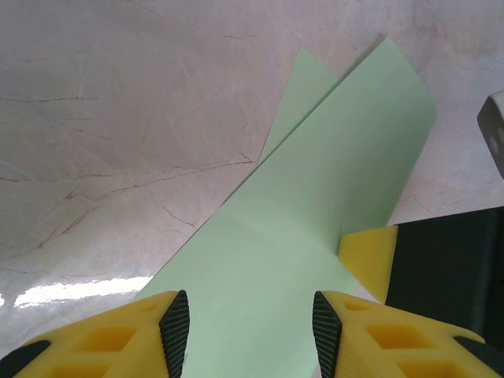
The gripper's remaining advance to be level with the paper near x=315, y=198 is 3.6 inches.
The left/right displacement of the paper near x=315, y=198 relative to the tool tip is 1.5 inches right.
